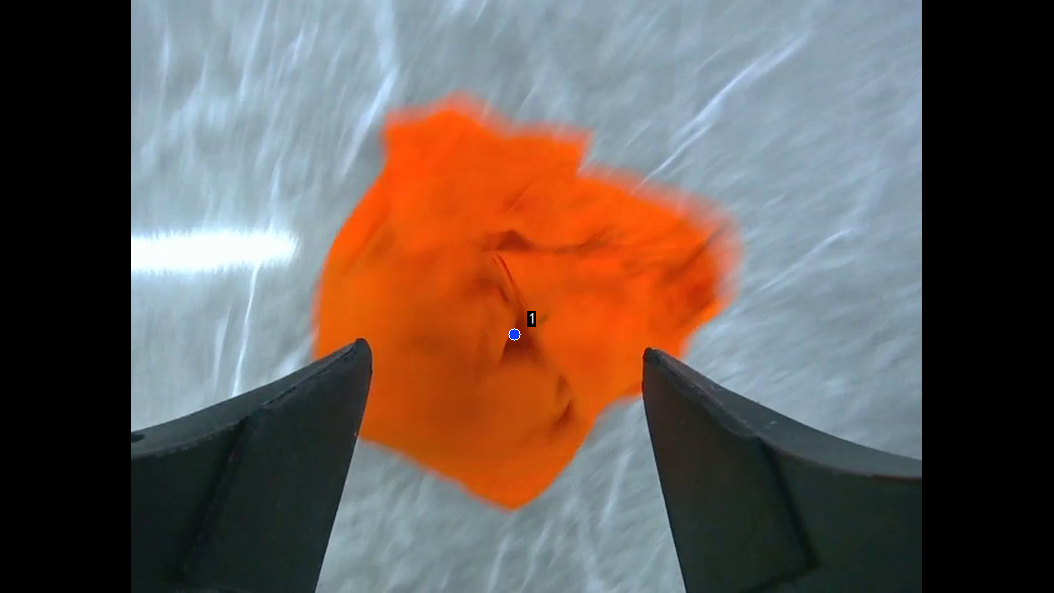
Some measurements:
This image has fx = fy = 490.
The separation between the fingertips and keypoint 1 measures 17.7 cm.
